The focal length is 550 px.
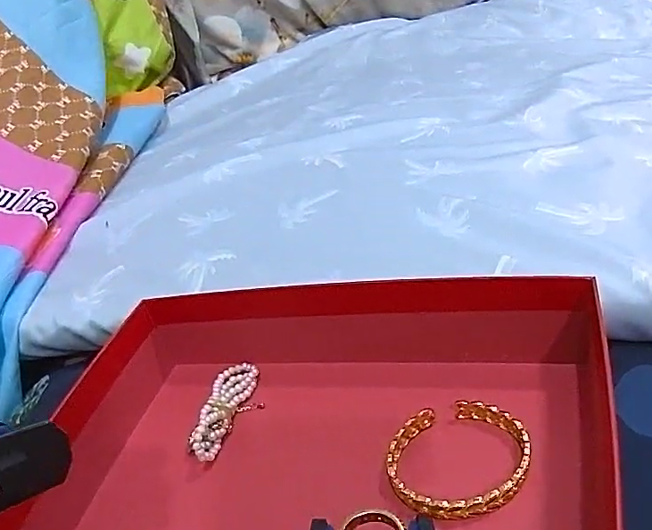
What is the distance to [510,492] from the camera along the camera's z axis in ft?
0.611

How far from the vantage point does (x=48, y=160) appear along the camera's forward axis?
51.3 centimetres

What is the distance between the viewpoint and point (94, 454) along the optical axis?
25.4 cm

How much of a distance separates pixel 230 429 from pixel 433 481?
0.354ft

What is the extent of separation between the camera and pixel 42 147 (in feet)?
1.715

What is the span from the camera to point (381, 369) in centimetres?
26.9

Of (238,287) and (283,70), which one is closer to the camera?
(238,287)

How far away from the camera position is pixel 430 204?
0.339 meters

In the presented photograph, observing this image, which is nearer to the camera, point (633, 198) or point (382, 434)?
point (382, 434)

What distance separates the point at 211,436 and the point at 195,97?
2.123 feet

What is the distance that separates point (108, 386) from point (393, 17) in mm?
896

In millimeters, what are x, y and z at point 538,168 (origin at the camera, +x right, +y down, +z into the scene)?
(139, -71, 352)

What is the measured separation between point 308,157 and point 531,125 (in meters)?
0.185

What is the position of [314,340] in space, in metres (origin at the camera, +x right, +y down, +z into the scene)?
(-0.006, 0.038, 0.280)

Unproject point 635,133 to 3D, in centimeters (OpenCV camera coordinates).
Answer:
(23.9, -11.8, 38.5)

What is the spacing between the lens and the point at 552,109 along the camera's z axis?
0.452 metres

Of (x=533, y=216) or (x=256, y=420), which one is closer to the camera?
(x=256, y=420)

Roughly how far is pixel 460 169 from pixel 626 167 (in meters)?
0.115

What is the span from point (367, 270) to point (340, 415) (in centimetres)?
8.1

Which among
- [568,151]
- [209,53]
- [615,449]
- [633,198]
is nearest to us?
[615,449]

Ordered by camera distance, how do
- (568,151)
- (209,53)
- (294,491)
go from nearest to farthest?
(294,491) → (568,151) → (209,53)

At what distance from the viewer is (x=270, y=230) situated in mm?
363

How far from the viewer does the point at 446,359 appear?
0.260 metres
